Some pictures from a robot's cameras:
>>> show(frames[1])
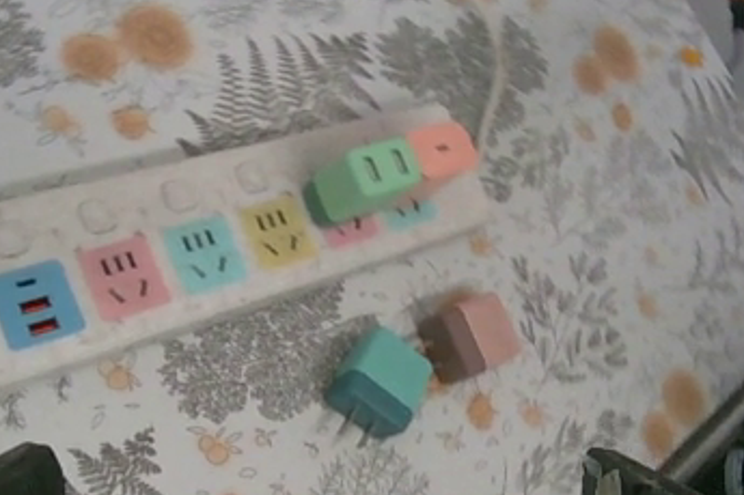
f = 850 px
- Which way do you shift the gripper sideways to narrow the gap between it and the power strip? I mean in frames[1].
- left
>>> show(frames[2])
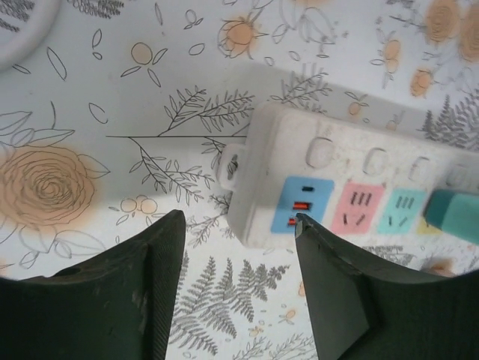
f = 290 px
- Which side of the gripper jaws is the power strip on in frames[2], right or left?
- right
